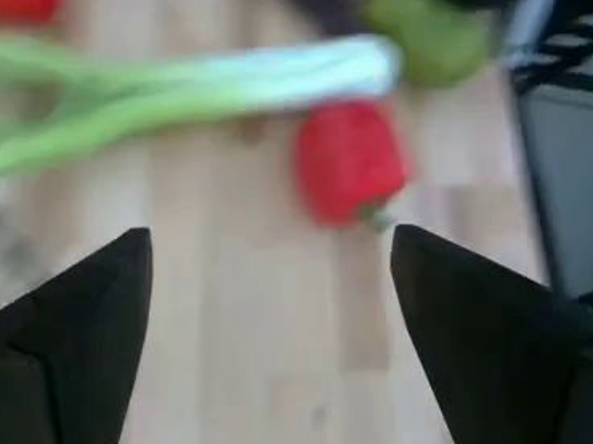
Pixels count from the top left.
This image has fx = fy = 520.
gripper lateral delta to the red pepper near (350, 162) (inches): 2.7 to the right
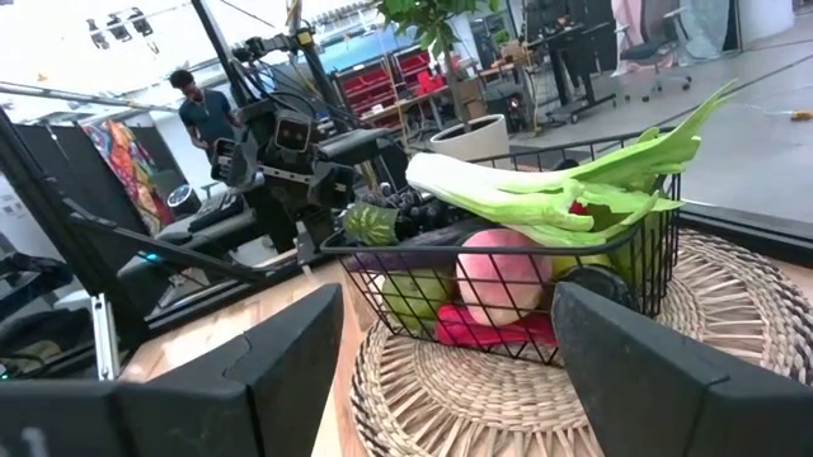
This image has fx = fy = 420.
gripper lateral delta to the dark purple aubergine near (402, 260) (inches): 0.6 to the left
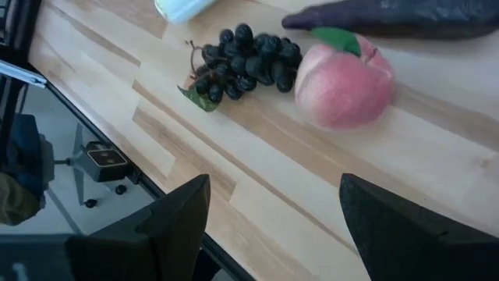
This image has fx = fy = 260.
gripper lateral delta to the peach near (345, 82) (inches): 2.3 to the right
